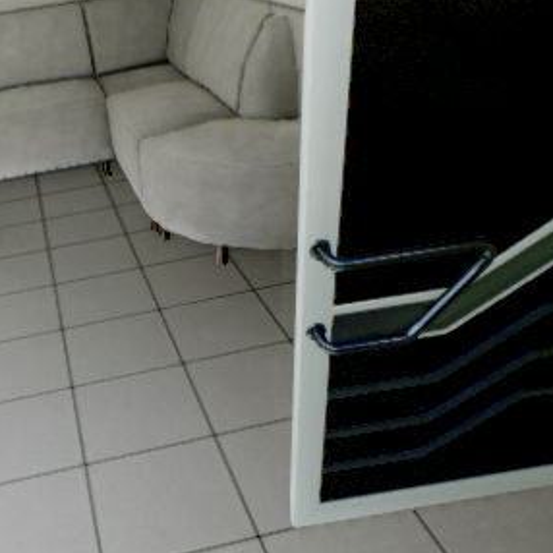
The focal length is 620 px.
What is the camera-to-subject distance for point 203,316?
3.05 m

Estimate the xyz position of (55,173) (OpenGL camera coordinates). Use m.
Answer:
(-1.84, 0.84, -5.04)

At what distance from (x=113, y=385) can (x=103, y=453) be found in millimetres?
421

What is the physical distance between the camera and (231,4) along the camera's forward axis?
4.14 meters

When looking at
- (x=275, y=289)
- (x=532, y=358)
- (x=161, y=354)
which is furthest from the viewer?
(x=275, y=289)

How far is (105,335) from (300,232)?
172cm

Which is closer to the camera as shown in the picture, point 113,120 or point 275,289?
point 275,289

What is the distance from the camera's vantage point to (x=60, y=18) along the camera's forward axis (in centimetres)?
496

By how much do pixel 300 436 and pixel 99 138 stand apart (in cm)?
362

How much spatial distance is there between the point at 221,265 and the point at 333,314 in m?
2.01

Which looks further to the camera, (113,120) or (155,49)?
(155,49)

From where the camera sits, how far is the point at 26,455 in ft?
7.09

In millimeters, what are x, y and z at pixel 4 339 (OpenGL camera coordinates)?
(-1350, -302, -2876)

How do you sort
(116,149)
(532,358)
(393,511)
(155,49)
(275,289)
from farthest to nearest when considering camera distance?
(155,49)
(116,149)
(275,289)
(393,511)
(532,358)

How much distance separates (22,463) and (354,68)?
1725 mm

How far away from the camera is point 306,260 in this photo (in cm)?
147

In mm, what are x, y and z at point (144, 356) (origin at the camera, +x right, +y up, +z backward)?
(-609, -367, -2747)

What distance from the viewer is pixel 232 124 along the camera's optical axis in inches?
140

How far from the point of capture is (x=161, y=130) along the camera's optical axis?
370cm

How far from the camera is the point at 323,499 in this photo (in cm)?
190

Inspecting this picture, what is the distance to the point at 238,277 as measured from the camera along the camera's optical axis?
134 inches

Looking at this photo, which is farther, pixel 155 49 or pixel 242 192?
pixel 155 49

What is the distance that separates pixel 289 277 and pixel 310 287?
1.88 meters
